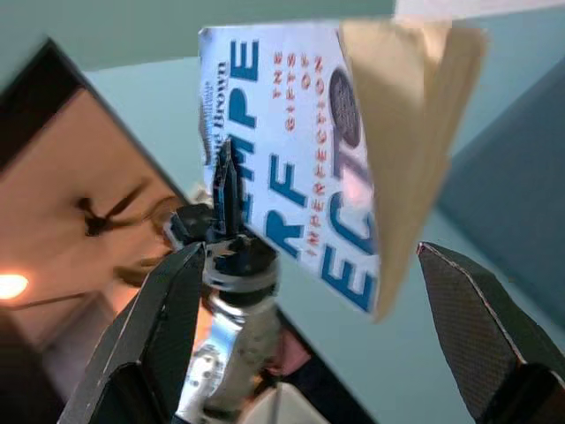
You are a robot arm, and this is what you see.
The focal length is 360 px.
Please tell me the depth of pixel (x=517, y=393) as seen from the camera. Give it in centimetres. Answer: 6.8 centimetres.
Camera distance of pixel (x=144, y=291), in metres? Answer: 0.085 metres.
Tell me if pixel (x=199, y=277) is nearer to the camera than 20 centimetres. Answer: Yes.
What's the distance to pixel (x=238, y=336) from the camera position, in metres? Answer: 0.316 metres.
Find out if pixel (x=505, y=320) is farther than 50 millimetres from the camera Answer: Yes.
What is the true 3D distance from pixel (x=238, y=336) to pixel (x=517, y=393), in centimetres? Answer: 27.4 centimetres.
